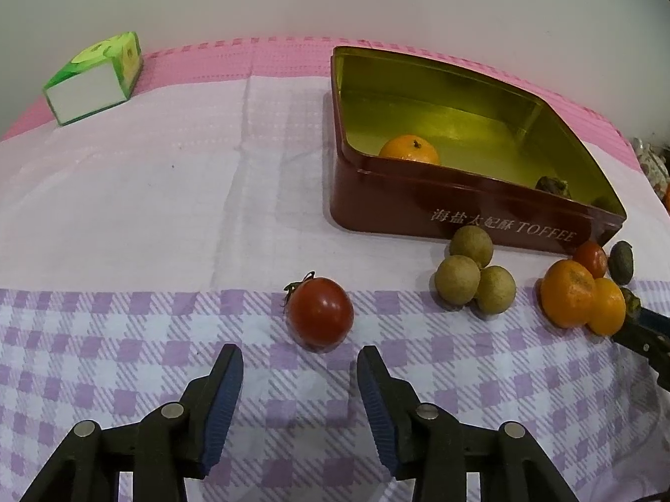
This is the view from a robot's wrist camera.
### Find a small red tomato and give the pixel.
(320, 313)

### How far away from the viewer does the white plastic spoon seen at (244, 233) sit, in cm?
I don't see a white plastic spoon.

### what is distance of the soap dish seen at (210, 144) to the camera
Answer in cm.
No soap dish in view, so I can't say.

